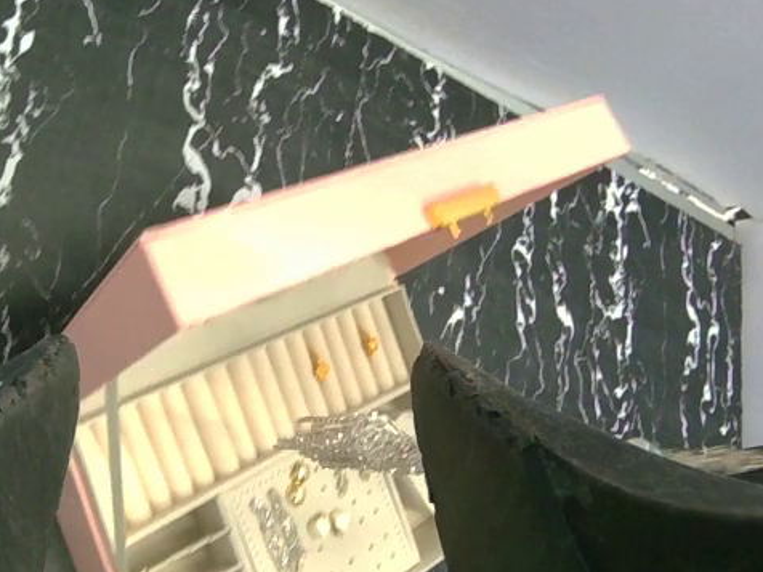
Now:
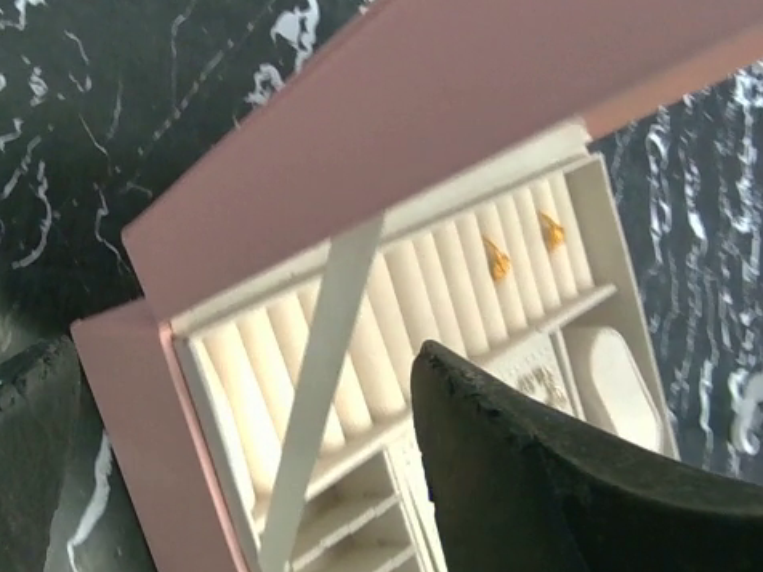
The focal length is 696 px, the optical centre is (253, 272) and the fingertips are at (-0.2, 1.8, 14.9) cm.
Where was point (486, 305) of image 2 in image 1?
[311, 398]
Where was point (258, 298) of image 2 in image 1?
[131, 398]
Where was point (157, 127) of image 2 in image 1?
[87, 278]
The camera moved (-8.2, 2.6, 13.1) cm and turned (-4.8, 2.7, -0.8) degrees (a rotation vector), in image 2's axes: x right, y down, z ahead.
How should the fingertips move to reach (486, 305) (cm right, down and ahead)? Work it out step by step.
In image 1: (311, 398)
Lens distortion: small
With the camera's turn undone = (311, 398) rotated by (4.8, -2.7, 0.8) degrees = (276, 339)
Shift in x = 276 − 486 = -210 px
Pixels from centre = 276 − 253 = 23 px
Depth = (focal length × move right − pixels from centre × move ahead) ÷ shift = (696 × (-8.2) − 23 × 13.1) ÷ (-210) = (-5707.2 − 301.3) ÷ (-210) = -6008.5 ÷ (-210) = 28.6 cm
Right of the camera = (x − centre x) × depth ÷ focal length = (486 − 253) × 28.6 ÷ 696 = 9.6 cm
Down from the camera = (y − centre y) × depth ÷ focal length = (305 − 272) × 28.6 ÷ 696 = 1.4 cm
From the fingertips = (right, down, depth) − fingertips = (9.6, 1.4, 28.6) − (-0.2, 1.8, 14.9) = (9.8, -0.4, 13.7) cm
Between the fingers? no
